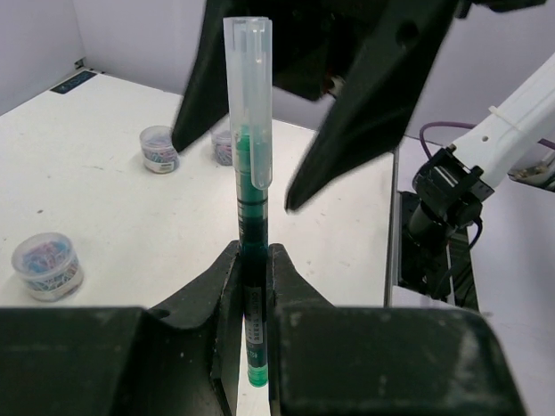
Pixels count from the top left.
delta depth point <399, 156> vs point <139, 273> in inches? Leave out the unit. 10.6
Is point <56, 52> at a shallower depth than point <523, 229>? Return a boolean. false
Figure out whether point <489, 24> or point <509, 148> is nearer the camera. point <509, 148>
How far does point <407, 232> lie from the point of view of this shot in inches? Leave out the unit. 21.2
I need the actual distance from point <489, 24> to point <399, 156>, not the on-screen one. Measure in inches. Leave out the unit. 10.2
